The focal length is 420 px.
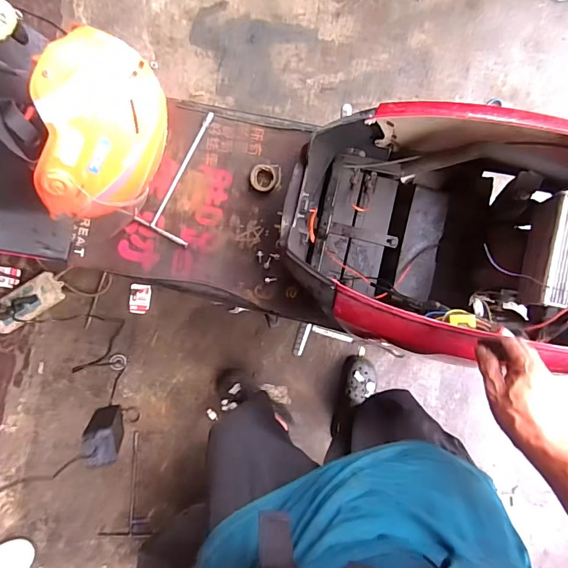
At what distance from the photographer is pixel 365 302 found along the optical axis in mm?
602

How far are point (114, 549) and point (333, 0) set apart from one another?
68.00 inches

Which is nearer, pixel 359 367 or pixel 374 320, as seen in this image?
pixel 374 320

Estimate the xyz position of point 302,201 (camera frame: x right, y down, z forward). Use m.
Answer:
(0.034, -0.143, 0.714)

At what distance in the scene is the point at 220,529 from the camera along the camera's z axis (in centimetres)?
51.3

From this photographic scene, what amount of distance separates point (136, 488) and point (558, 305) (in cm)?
116.5

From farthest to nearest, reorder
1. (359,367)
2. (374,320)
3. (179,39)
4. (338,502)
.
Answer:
1. (179,39)
2. (359,367)
3. (374,320)
4. (338,502)

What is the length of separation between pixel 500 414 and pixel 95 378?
110.6 cm

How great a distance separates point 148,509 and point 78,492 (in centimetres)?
19.4

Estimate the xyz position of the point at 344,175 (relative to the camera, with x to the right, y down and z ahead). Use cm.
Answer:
(12.8, -22.7, 85.6)

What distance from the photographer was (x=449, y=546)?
0.382 m

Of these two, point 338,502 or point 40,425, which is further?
point 40,425

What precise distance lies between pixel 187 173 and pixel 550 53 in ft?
4.035

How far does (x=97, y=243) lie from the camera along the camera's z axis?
88.3 centimetres

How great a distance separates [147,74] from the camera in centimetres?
58.6

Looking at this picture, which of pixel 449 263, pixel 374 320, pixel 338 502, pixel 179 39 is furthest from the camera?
pixel 179 39

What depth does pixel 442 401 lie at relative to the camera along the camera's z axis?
46.71 inches

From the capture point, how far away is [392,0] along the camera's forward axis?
1269 millimetres

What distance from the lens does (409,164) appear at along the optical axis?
0.832m

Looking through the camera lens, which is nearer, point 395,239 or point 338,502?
point 338,502

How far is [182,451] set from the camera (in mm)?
1219

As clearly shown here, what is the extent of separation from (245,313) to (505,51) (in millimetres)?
1170

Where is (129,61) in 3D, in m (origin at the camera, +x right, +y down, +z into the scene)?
(-0.203, -0.297, 0.565)
